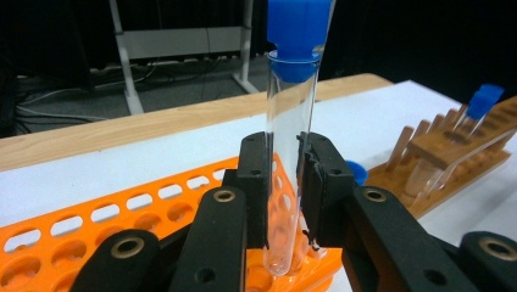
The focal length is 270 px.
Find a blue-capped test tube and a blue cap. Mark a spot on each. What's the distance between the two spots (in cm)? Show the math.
Blue-capped test tube: pixel (296, 16), depth ≈ 5.4 cm
Blue cap: pixel (487, 95), depth ≈ 21.5 cm
Difference across the image ≈ 18.0 cm
Depth difference = 21.5 − 5.4 = 16.1 cm
Total distance = √(difference across the image² + depth difference²) = √(18.0² + 16.1²) = 24.1 cm
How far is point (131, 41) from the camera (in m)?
1.461
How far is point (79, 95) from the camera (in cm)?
161.3
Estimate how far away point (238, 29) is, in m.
1.693
